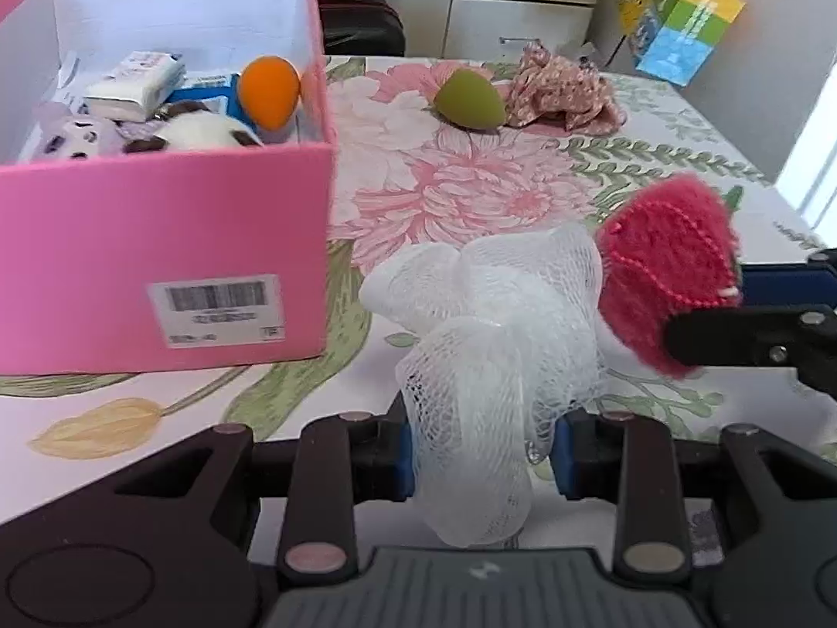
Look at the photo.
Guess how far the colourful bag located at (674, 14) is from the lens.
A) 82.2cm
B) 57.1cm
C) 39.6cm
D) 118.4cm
A

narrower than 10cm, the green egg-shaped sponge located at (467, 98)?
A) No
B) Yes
B

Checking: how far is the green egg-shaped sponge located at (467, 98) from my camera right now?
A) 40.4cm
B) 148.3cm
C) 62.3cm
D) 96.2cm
A

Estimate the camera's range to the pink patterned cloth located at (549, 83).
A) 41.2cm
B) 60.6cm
A

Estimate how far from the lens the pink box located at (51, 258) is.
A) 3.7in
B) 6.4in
B

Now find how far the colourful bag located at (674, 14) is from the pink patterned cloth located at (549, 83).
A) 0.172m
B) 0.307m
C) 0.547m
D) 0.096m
C

